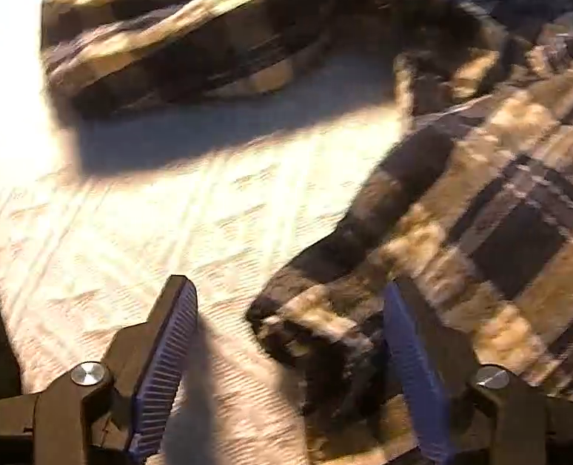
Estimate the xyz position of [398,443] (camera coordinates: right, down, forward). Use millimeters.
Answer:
(25, 50, 95)

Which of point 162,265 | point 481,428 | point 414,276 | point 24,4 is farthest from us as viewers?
point 24,4

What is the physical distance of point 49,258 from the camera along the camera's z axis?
5.36 inches

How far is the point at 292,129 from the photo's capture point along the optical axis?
0.163 meters

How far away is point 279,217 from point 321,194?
0.016 m

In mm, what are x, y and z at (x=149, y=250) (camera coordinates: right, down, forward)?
(-43, 6, 139)

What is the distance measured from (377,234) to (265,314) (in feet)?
0.111

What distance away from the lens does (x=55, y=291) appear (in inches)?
5.12

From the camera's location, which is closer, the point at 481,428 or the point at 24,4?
the point at 481,428

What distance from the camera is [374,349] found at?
104mm

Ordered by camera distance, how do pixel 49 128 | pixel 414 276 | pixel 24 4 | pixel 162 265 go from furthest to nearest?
1. pixel 24 4
2. pixel 49 128
3. pixel 162 265
4. pixel 414 276

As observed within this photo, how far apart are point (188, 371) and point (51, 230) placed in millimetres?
70

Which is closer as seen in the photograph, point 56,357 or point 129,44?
point 56,357

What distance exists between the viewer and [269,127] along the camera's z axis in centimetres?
16.4

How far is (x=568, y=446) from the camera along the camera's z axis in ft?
0.197

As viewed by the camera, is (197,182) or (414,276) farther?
(197,182)

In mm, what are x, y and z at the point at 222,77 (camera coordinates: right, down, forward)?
(-24, -57, 162)

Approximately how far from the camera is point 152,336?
90 mm

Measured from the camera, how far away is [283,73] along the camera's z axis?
16.8 centimetres

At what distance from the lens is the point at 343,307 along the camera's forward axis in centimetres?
11.0

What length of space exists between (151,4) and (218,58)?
0.170 feet

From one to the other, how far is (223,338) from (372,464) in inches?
2.09

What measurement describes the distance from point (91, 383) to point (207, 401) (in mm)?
46
